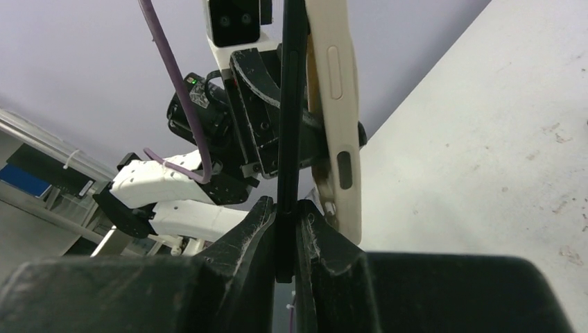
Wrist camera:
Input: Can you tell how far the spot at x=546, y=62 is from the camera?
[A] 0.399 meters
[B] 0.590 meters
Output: [A] 0.399 meters
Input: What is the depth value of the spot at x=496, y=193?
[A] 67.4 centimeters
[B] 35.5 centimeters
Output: [B] 35.5 centimeters
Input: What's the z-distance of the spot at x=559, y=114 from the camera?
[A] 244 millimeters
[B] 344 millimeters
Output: [B] 344 millimeters
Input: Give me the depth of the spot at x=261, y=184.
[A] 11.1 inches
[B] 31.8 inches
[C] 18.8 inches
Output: [B] 31.8 inches
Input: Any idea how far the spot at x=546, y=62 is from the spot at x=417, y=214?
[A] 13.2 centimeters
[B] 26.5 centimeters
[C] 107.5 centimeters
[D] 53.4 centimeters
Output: [B] 26.5 centimeters
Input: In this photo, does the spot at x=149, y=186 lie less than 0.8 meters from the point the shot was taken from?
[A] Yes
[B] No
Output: [A] Yes
